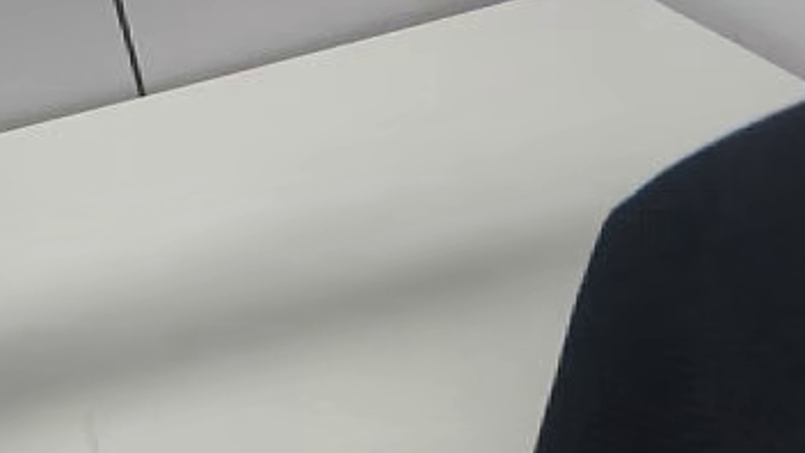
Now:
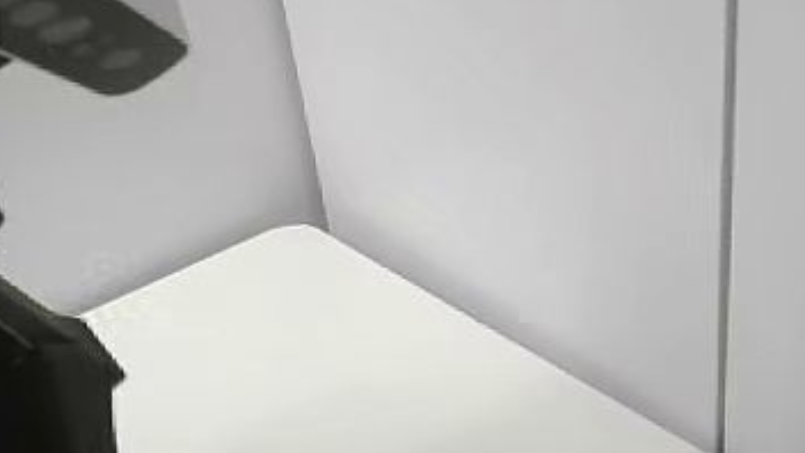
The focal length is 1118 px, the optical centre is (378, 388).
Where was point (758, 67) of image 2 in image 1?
out of view
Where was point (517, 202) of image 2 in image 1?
out of view
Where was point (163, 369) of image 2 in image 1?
[462, 92]
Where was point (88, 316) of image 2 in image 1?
[383, 39]
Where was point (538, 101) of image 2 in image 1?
out of view
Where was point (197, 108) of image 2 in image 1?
out of view
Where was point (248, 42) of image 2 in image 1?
out of view
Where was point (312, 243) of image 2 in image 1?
out of view
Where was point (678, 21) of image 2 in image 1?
out of view
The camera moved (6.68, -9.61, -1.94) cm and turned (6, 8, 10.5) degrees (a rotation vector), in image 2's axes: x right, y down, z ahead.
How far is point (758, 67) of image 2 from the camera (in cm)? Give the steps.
Match in image 1: out of view, so can't triangulate
Depth ≈ 44.1 cm
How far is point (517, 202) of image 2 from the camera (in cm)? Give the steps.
Match in image 1: out of view, so can't triangulate
Depth ≈ 63.1 cm
